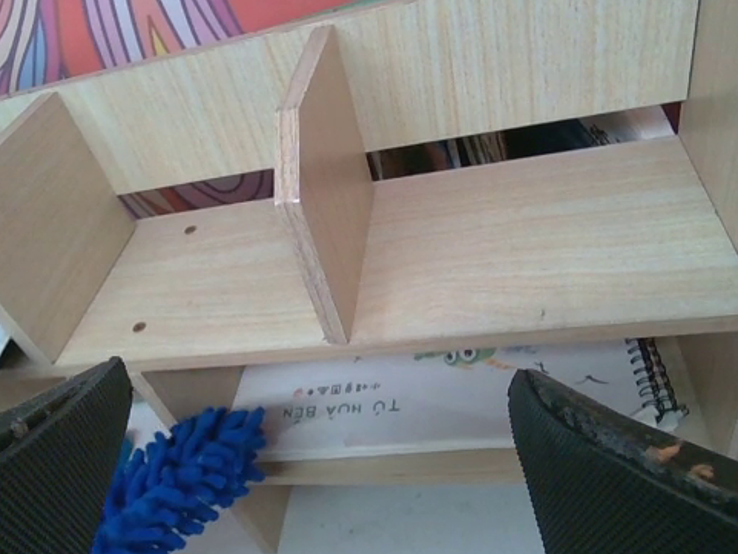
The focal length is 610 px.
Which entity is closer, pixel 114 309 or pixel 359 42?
pixel 359 42

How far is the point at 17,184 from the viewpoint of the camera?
0.34 meters

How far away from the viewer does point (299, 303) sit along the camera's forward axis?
33.7cm

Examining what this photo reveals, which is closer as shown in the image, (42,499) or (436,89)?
(42,499)

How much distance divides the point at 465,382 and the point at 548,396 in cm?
28.3

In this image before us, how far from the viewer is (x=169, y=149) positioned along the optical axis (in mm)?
399

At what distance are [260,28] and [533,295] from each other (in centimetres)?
50.9

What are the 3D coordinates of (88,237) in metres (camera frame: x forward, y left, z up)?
(0.392, 0.187, 0.027)

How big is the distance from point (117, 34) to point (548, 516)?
69.0 centimetres

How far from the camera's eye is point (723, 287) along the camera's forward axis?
0.28 m

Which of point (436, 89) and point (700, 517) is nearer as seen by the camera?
point (700, 517)

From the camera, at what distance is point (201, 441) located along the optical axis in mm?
368

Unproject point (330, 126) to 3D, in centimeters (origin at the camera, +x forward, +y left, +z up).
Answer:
(31.0, 2.0, 7.6)

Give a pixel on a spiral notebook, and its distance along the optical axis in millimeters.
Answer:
(450, 401), 400 millimeters

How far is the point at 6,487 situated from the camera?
8.7 cm

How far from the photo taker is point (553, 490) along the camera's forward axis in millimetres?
123

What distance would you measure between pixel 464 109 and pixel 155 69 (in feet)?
0.61

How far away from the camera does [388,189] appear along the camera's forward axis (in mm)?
400
